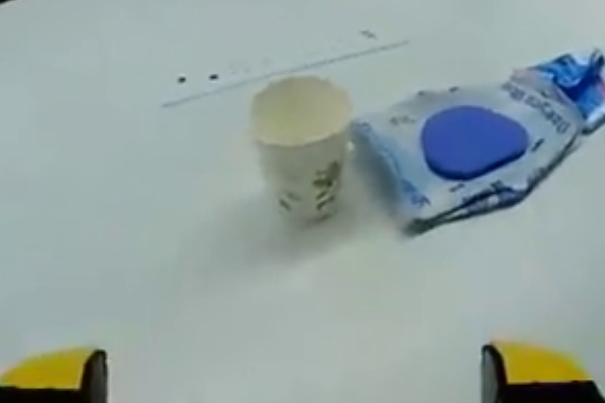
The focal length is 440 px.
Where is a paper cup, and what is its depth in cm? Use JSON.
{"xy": [304, 145], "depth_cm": 24.0}
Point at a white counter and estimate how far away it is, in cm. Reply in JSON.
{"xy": [34, 187], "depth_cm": 33.1}
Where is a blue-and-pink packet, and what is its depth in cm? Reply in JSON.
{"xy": [575, 83], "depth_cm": 38.5}
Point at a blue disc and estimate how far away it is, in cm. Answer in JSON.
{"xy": [478, 149], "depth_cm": 33.2}
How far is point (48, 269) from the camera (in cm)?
26.9
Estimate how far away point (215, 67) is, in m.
0.46
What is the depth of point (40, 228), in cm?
29.8
